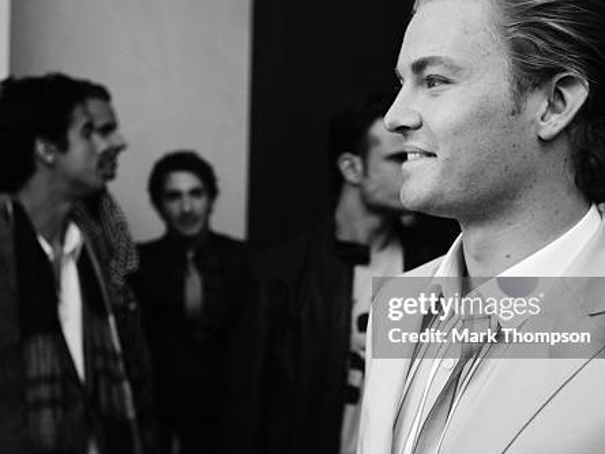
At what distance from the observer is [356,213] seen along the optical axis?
3.07 m

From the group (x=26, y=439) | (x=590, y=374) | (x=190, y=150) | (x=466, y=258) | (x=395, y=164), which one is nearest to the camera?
(x=590, y=374)

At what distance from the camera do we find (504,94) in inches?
54.8

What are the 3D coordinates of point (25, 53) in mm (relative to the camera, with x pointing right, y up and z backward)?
(-958, 598, -3349)

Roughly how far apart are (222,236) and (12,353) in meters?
1.25

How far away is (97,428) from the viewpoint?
8.64 feet

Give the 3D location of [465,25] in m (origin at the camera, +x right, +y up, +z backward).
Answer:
(0.23, 0.29, -1.40)

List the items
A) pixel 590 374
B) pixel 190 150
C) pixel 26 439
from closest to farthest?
pixel 590 374 → pixel 26 439 → pixel 190 150

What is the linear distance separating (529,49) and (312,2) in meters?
2.43

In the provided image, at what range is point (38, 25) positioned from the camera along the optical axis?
3374 millimetres

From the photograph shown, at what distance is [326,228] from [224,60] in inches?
40.9

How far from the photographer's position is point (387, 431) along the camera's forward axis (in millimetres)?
1424

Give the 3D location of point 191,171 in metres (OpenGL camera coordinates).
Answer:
(-0.41, 0.21, -3.57)

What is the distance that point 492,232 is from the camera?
4.75 feet

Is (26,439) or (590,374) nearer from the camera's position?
(590,374)

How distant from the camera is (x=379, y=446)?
1422mm

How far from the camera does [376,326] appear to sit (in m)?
1.63

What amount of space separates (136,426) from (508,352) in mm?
1692

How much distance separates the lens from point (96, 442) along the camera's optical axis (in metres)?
2.63

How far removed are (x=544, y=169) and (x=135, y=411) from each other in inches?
69.5

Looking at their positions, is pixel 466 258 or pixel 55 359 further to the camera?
pixel 55 359

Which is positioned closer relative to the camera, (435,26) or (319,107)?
(435,26)

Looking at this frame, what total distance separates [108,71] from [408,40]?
2281 mm
